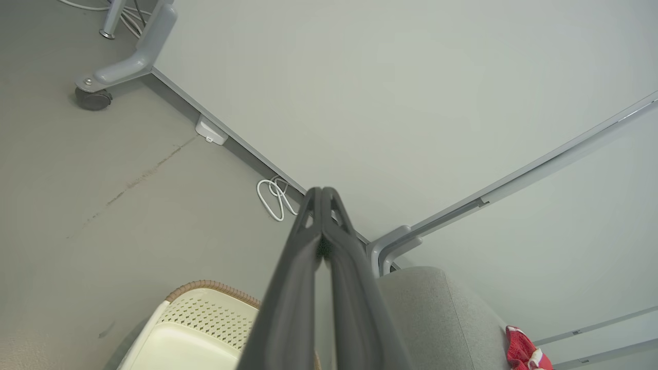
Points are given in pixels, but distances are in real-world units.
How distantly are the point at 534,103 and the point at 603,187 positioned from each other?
408 millimetres

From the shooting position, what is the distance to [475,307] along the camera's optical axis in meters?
0.593

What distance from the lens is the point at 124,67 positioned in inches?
23.01

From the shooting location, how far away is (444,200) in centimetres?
83.3

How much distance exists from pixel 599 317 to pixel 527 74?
135.2 cm

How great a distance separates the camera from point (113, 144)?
1.782 feet

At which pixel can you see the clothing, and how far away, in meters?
(524,354), 0.499 meters

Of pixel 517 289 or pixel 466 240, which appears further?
pixel 517 289

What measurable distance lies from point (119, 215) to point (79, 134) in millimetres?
200

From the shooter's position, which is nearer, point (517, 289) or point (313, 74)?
point (313, 74)

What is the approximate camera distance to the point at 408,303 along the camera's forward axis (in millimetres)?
605

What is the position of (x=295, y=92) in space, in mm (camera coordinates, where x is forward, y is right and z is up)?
(669, -90, 225)

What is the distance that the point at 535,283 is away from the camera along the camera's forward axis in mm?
1030

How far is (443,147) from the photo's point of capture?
2.376 ft

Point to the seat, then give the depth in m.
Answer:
(437, 313), 0.549 m

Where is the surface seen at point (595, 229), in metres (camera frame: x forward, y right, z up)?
(0.837, 0.929, -0.186)

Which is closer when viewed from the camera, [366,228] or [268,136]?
[268,136]

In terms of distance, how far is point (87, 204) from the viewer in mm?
444

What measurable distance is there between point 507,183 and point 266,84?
2.566 ft
